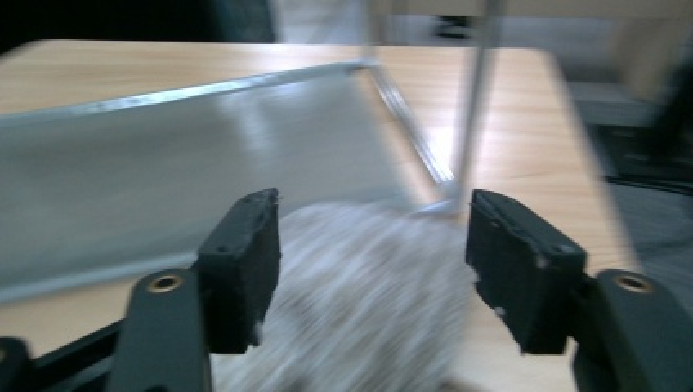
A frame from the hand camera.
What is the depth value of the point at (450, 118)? 35.4 centimeters
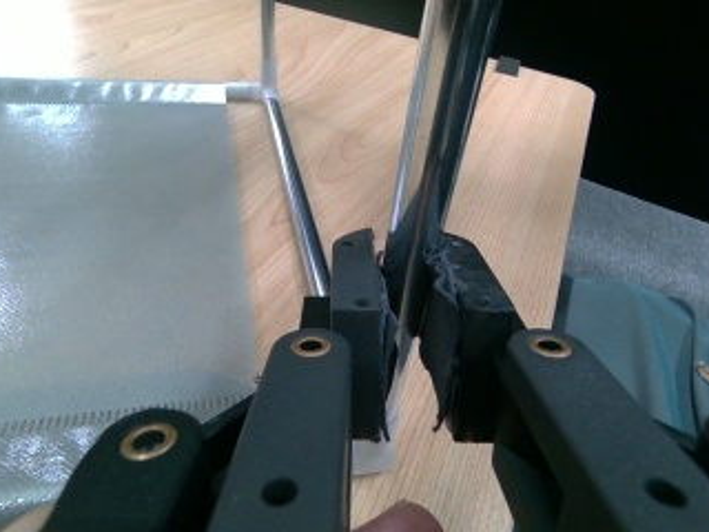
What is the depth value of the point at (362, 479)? 14.2 centimeters
